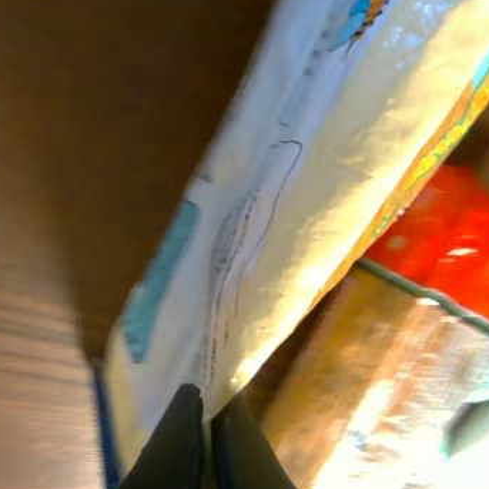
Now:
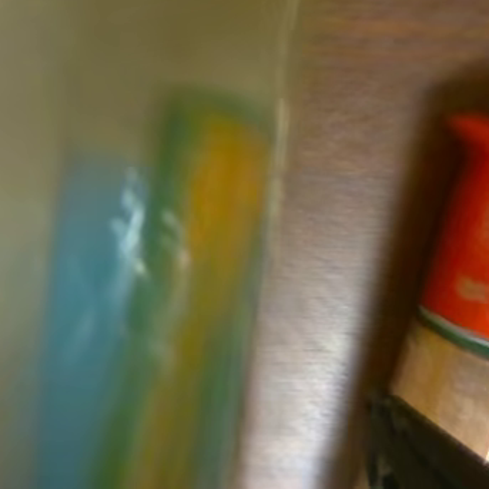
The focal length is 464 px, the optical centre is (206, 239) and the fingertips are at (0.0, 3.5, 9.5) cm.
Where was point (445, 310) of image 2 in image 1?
[378, 256]
